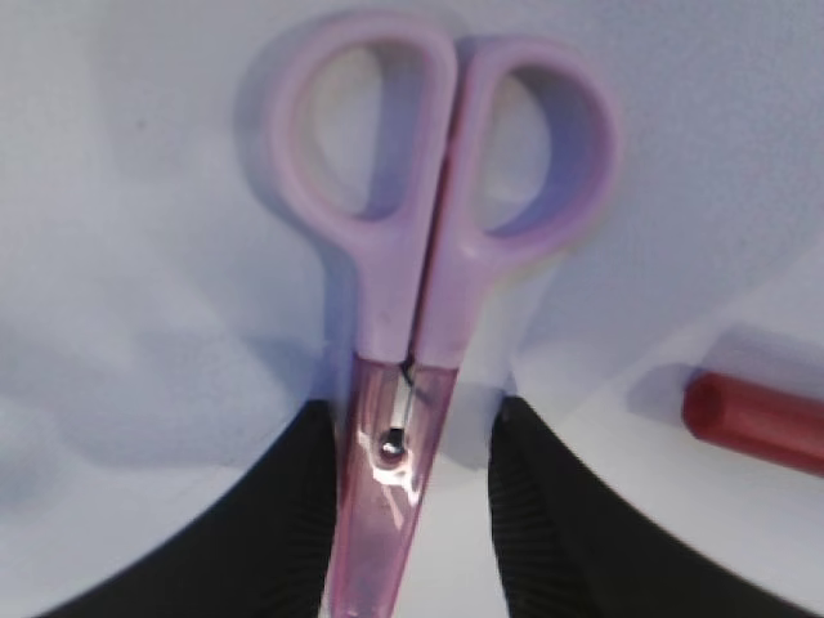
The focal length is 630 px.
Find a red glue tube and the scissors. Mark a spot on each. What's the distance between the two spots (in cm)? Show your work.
Red glue tube: pixel (730, 412), depth ≈ 11.3 cm
Scissors: pixel (428, 264), depth ≈ 10.2 cm
Gap in the image plane ≈ 6.0 cm
Depth gap = 11.3 - 10.2 = 1.1 cm
Distance = √(gap in the image plane² + depth gap²) = √(6.0² + 1.1²) = 6.1 cm
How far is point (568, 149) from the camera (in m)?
0.100
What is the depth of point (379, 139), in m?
0.097
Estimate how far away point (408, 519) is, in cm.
12.5
